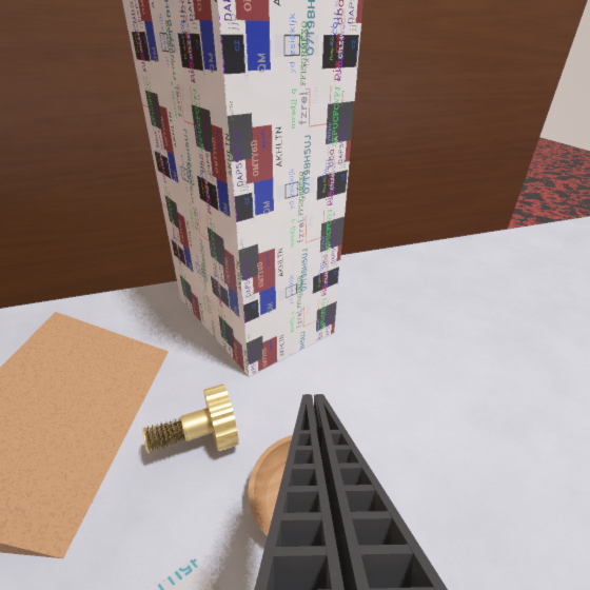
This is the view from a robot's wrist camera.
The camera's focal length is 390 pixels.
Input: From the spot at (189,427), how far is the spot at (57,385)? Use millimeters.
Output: 102 mm.
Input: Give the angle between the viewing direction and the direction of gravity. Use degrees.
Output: 55 deg.
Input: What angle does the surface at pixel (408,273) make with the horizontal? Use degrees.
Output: 0 deg.
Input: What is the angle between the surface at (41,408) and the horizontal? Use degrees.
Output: 23 deg.
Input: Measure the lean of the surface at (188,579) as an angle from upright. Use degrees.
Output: 66 deg.
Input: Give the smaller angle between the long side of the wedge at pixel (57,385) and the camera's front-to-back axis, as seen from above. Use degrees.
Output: 4 deg.
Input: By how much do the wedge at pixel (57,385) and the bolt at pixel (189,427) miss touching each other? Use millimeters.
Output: 25 mm.
